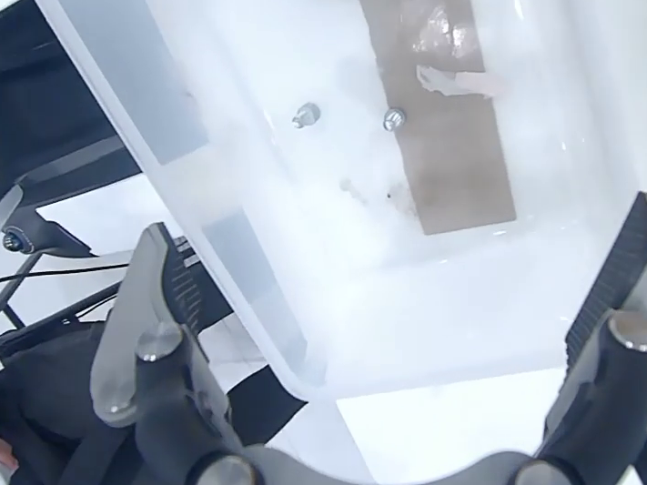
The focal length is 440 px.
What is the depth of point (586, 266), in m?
0.289
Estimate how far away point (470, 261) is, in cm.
30.2
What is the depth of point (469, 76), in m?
0.251
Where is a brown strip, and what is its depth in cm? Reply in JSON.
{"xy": [440, 10], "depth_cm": 23.8}
